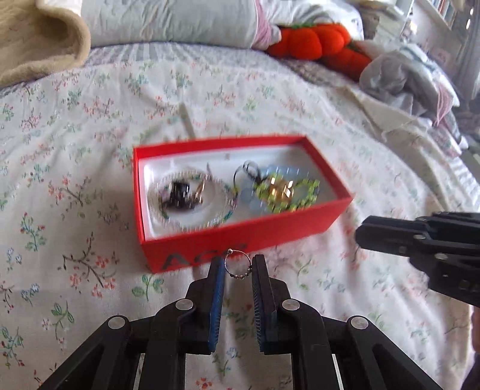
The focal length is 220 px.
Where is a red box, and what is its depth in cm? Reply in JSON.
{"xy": [182, 249], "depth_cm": 14.4}
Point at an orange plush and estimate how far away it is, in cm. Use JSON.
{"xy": [324, 42], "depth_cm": 59.4}
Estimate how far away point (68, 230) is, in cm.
15.9
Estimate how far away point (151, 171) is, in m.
0.178
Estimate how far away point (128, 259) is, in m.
0.165
